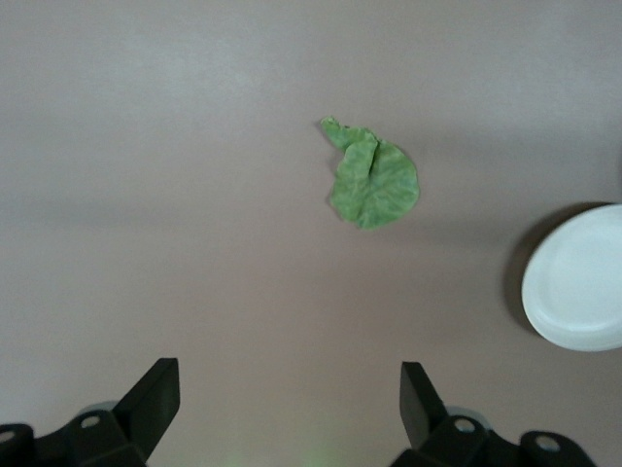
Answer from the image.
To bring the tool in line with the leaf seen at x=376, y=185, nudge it right.
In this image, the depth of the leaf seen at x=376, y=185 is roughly 45.4 cm.
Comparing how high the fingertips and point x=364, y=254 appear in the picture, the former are lower.
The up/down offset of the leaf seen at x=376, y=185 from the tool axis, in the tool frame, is 9.9 cm up.
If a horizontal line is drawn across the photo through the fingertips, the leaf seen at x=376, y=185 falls above it.
